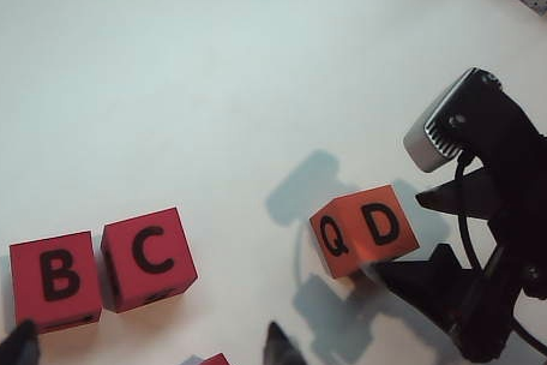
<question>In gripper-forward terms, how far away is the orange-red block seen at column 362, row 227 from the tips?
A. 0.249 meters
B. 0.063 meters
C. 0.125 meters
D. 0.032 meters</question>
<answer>A.</answer>
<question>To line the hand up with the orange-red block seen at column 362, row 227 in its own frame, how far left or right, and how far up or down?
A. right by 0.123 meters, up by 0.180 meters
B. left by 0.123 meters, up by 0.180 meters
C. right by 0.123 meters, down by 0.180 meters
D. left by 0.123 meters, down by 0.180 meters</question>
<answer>C.</answer>
